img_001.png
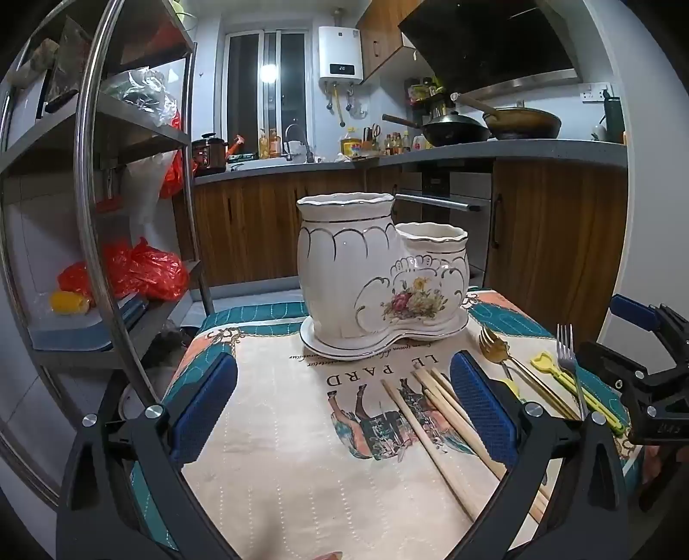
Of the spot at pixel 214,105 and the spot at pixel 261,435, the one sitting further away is the spot at pixel 214,105.
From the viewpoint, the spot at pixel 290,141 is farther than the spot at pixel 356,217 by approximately 1702 mm.
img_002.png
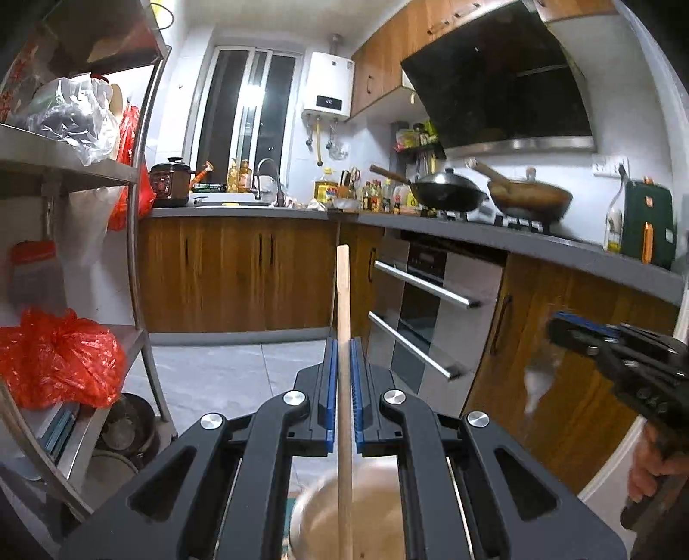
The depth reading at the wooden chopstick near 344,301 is 140 mm.
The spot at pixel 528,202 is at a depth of 617 mm.
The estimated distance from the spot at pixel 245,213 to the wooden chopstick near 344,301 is 1278 mm.
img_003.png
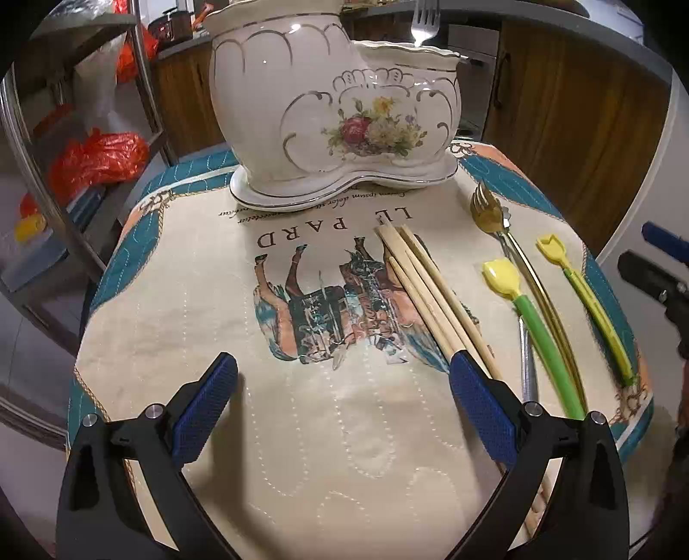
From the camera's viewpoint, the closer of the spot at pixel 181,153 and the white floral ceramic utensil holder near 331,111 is the white floral ceramic utensil holder near 331,111.
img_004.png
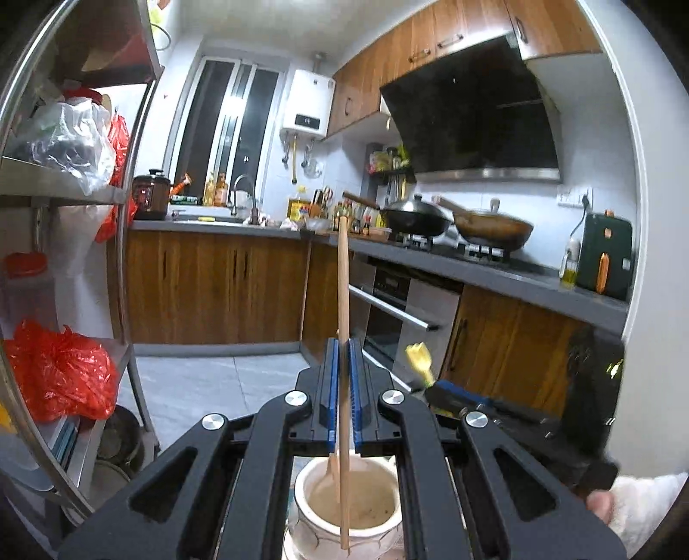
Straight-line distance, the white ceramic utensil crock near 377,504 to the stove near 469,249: 939 mm.
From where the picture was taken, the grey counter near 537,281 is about 457 mm away.
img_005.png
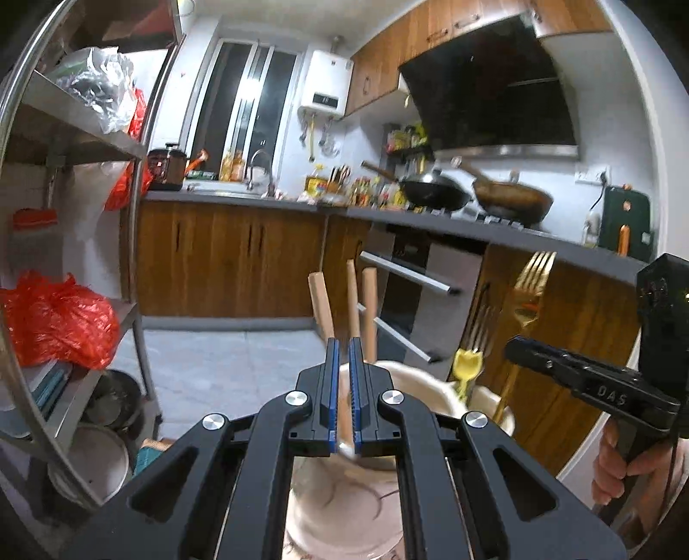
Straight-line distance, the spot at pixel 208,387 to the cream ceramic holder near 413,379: 1109 mm.
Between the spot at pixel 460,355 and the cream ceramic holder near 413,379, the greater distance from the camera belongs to the spot at pixel 460,355.
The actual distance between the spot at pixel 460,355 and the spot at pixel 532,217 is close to 795 mm.
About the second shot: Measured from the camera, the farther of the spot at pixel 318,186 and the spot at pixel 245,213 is the spot at pixel 318,186.
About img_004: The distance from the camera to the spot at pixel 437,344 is 705 mm.
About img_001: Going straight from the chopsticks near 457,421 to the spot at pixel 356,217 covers 176 mm.
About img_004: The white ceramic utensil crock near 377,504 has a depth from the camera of 163 mm.
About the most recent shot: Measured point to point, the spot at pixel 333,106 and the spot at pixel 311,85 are 240 mm apart.
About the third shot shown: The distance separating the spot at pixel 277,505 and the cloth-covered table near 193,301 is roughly 122 mm.
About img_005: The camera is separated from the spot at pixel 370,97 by 1411 mm.
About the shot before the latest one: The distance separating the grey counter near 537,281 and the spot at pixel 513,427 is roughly 459 mm.
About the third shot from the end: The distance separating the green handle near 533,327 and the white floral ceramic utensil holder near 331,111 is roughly 165 mm.
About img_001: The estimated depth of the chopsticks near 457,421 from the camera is 170 mm.
